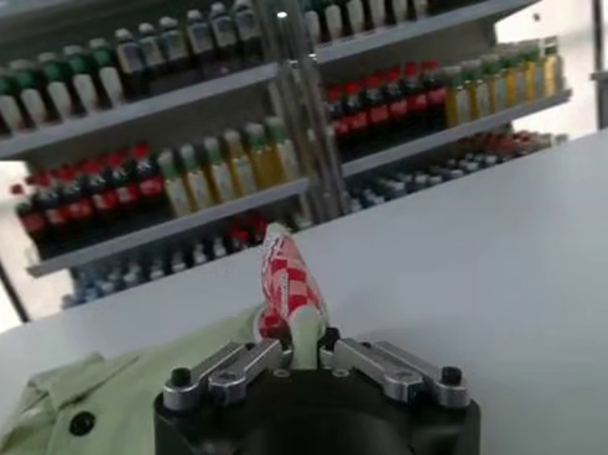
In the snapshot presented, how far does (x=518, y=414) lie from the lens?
0.730ft

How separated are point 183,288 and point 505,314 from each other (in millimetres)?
359

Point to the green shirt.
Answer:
(289, 289)

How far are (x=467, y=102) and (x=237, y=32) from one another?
0.791 meters

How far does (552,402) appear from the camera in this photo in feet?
0.737

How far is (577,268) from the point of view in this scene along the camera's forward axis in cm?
34.2

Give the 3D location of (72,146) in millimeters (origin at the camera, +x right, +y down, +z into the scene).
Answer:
(-826, -289, 1402)

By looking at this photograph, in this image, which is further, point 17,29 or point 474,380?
point 17,29

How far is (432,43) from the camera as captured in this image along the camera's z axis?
1676 mm

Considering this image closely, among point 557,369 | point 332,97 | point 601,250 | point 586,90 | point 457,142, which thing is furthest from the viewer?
point 586,90

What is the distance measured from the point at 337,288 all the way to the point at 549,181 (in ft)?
1.073

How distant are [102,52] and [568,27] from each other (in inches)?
85.88

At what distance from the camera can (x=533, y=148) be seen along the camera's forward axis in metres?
1.477

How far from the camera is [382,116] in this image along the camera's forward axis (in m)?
1.345

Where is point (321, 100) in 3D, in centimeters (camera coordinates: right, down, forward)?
(4.6, -35.4, 115.2)

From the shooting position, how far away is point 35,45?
1323mm

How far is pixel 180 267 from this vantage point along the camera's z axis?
1.276 metres

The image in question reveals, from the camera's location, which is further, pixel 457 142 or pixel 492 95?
pixel 457 142
